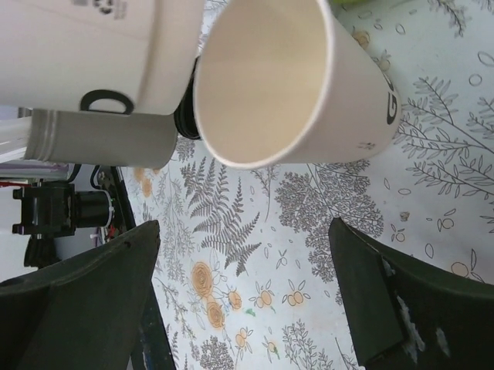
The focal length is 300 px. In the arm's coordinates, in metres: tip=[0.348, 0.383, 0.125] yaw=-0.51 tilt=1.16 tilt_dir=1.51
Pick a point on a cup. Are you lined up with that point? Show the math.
Cup: pixel (136, 140)
Spot straight below the gripper: (345, 224)
Gap right in the image: about -0.236 m
Gap up in the image: about 0.096 m
Image right, in the arm's axes = (cos(yaw), sin(yaw)) = (cos(-0.51), sin(-0.51)) = (0.873, -0.488)
Image up, in the arm's axes = (-sin(yaw), cos(yaw)) = (0.488, 0.873)
Move = gap right * image right + gap up * image up = -0.236 * (0.873, -0.488) + 0.096 * (0.488, 0.873) = (-0.159, 0.199) m
Goal = tip + move = (0.348, 0.383) + (-0.159, 0.199) = (0.189, 0.582) m
Distance to move = sqrt((-0.159)^2 + 0.199^2) = 0.255 m
Lined up (within 0.02 m)? 0.255 >= 0.02, so no
